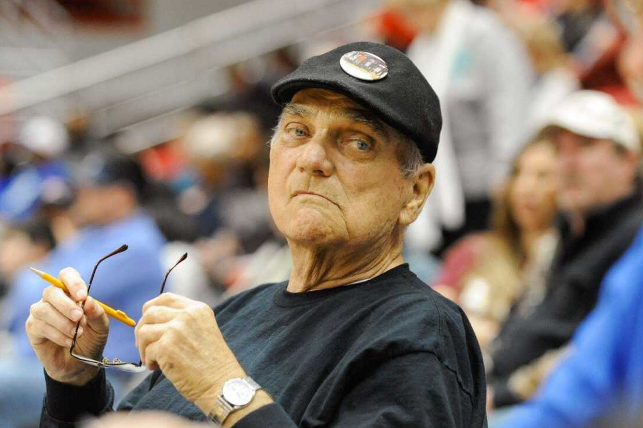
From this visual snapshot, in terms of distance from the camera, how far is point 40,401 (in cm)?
395

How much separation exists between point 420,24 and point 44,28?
23.6 feet

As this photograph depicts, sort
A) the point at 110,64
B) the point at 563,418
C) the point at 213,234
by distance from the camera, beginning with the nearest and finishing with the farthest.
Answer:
1. the point at 563,418
2. the point at 213,234
3. the point at 110,64

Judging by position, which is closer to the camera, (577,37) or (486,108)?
(486,108)

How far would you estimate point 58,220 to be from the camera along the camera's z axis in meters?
4.88

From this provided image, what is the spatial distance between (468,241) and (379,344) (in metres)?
2.73

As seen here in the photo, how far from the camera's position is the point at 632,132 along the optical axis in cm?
333

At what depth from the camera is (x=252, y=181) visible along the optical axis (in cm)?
639

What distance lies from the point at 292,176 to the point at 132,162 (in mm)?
2855

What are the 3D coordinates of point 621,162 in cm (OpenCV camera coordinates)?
(88, -15, 327)

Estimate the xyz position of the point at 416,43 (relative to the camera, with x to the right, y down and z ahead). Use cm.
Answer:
(41, -73, 477)

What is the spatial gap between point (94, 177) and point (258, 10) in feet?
19.8

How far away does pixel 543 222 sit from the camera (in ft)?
12.3

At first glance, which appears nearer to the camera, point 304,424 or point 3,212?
point 304,424

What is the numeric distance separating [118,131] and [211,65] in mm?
1140

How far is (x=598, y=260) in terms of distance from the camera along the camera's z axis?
3.08 metres

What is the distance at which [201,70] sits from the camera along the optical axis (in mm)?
9940

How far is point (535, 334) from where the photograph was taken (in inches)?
124

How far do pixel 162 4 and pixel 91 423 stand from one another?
38.7ft

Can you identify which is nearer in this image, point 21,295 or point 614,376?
point 614,376

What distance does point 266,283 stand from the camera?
2.02 metres

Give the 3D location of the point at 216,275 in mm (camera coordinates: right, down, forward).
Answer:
(-491, 288, 5140)

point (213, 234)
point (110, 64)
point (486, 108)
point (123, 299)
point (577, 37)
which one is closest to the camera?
point (123, 299)
